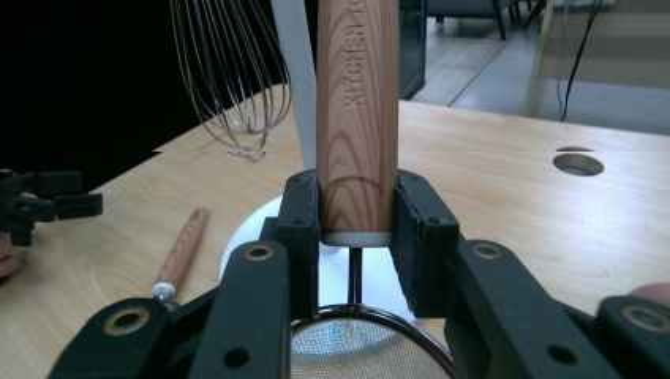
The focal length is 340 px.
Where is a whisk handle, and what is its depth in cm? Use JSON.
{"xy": [359, 35], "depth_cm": 9.7}
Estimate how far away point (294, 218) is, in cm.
8.1
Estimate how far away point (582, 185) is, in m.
0.360
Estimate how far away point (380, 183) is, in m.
0.098
